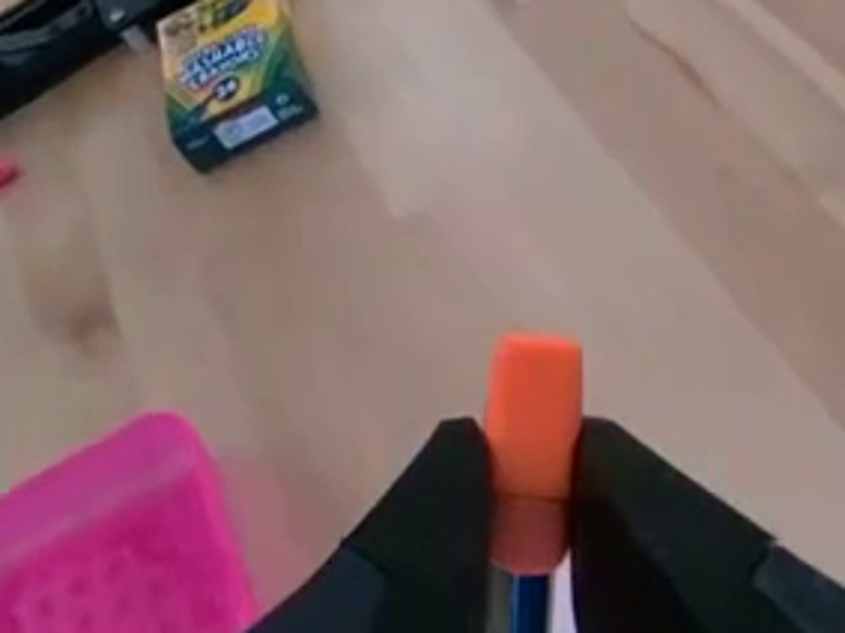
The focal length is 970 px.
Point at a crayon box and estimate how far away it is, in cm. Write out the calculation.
Position in the image: (231, 67)
Opposite edges: (164, 104), (295, 38)
Apparent size = √((295 - 164)² + (104 - 38)²) = 147 px
Real size ≈ 7.6 cm
Depth = focal length × real size / apparent size = 970 × 7.6 / 147 = 50.1 cm
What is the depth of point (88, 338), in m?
0.470
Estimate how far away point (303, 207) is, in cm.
46.4
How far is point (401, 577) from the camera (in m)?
0.069
